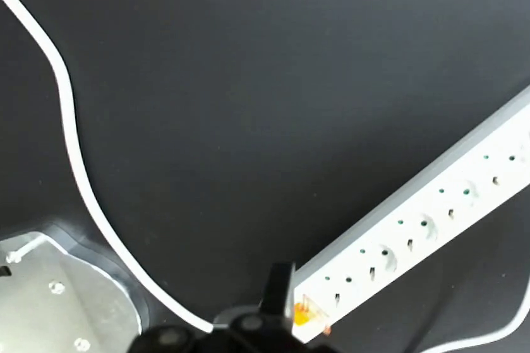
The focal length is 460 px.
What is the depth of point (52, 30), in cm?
36.2
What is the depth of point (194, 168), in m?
0.402
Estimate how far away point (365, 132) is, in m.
0.373
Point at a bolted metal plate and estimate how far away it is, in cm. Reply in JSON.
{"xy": [55, 311], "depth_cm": 46.2}
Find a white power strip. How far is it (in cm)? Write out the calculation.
Location: (487, 166)
Opposite edges: (415, 176), (457, 234)
Size in the image = sqrt((457 - 415)**2 + (234 - 176)**2) = 72 px
Physical size ~ 5.8 cm
Distance = focal length * physical size / size in the image = 460 * 5.8 / 72 = 37.1 cm
